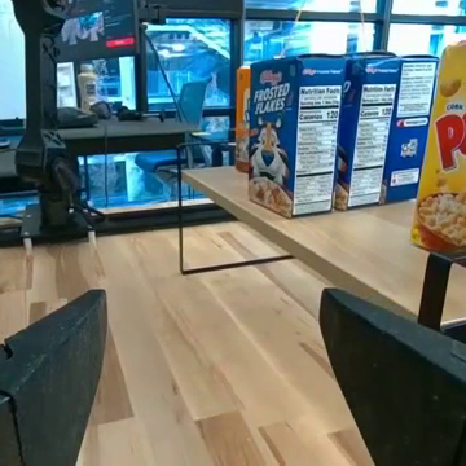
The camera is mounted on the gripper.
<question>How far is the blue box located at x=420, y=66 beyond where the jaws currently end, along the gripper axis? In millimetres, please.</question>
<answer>Roughly 264 mm</answer>
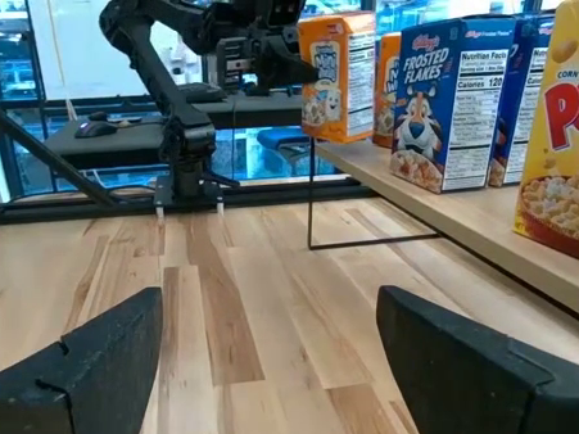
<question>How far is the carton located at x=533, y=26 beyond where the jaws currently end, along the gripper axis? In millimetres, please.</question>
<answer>Roughly 221 mm</answer>
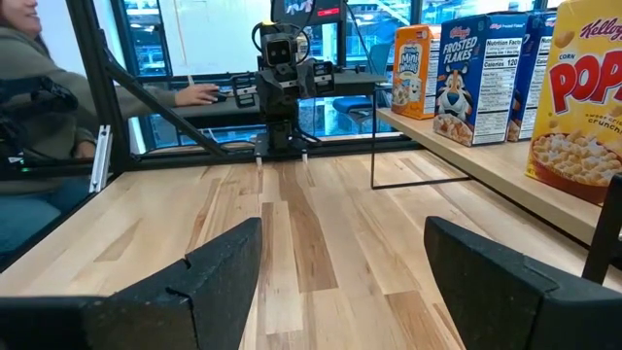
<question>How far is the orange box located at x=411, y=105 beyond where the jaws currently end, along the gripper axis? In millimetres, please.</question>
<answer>Roughly 365 mm</answer>
